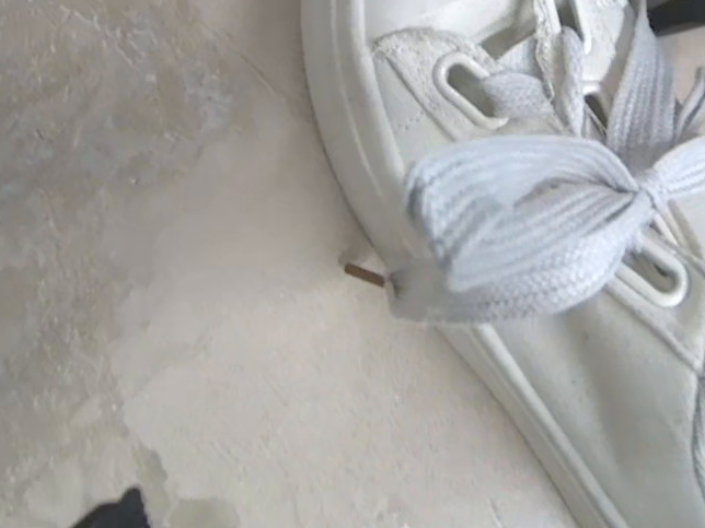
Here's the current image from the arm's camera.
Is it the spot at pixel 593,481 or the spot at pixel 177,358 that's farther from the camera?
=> the spot at pixel 177,358
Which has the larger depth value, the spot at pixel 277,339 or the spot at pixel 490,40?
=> the spot at pixel 277,339
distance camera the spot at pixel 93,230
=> 233 millimetres
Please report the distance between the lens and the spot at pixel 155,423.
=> 233 millimetres
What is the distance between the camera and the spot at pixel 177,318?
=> 234 millimetres
